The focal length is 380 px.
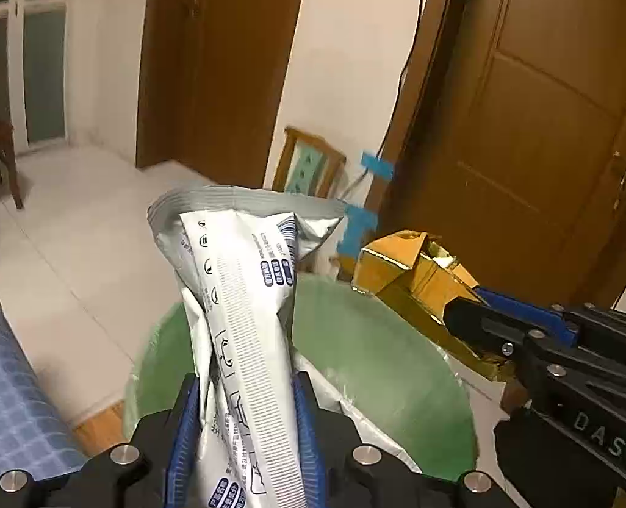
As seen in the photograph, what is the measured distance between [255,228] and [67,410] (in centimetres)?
93.3

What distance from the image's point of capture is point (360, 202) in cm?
121.7

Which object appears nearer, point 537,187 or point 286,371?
point 286,371

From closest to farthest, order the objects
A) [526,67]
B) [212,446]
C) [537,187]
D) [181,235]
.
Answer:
1. [212,446]
2. [181,235]
3. [526,67]
4. [537,187]

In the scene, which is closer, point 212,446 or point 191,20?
point 212,446

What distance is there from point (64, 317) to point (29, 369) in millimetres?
981

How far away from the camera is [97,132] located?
1956 mm

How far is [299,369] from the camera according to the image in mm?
113

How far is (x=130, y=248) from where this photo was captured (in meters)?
1.301

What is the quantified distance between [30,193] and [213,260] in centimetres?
188.3

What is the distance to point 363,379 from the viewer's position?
33.1 cm

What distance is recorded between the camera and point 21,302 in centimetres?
93.8

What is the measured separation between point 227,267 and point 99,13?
227.2 centimetres

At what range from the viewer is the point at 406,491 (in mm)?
62

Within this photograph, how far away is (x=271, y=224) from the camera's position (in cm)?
13.0

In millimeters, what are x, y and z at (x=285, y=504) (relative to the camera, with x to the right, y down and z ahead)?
(-5, 68, 86)

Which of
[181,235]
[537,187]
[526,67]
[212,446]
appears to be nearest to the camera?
[212,446]

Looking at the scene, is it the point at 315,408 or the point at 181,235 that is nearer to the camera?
the point at 315,408

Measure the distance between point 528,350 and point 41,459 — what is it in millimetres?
227

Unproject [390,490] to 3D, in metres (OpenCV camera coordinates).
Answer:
(0.017, 0.046, 0.063)

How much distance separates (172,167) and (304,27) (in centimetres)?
115.0

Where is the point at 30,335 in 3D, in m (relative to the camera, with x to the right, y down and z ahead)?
(-0.827, 0.230, 0.858)

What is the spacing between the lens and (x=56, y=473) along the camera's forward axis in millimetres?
126
